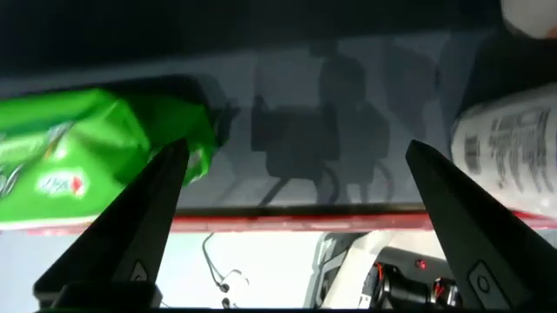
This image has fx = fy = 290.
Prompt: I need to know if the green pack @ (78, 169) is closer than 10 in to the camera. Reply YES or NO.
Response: YES

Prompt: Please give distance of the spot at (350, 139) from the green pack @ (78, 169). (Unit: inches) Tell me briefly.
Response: ~7.1 in

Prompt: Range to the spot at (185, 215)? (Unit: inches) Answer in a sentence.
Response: I'd estimate 9.6 in.

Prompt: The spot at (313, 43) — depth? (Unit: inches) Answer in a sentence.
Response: Its depth is about 9.2 in.

